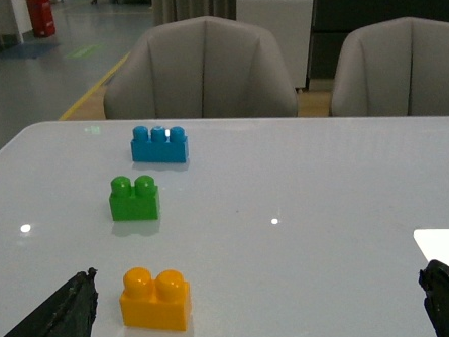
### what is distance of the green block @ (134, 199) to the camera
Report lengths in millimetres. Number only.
537

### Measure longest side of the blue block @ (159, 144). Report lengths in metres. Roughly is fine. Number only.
0.10

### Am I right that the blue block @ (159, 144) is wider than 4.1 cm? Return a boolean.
True

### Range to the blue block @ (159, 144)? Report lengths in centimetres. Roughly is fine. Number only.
69

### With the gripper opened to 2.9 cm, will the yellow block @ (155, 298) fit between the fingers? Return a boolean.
False

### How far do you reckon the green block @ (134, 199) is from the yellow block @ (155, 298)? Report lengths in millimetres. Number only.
187

